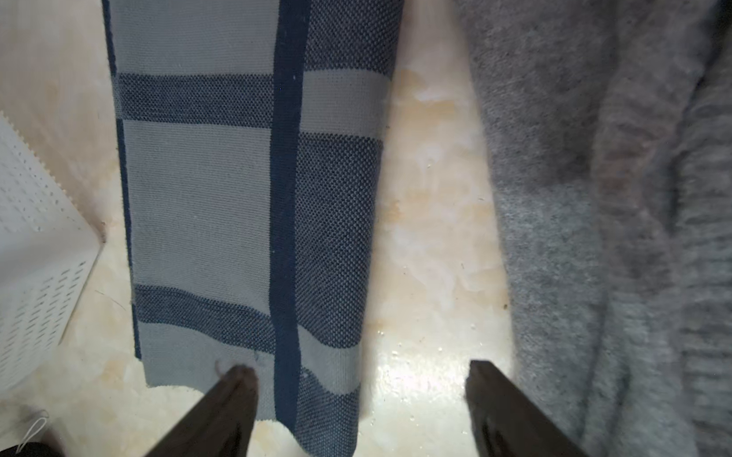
[request] Point (437, 55) is how far from the camera? Reply in plain English.
[reply] From where the picture was taken, point (437, 55) is about 0.167 meters away.
[request] Please tell me the depth of point (489, 368) as seen from the camera. Reply in plain English.
[reply] In this image, the depth of point (489, 368) is roughly 0.089 meters.
[request] How far away from the viewer does point (153, 417) sit? Reply in plain English.
[reply] Point (153, 417) appears at a camera distance of 0.307 meters.
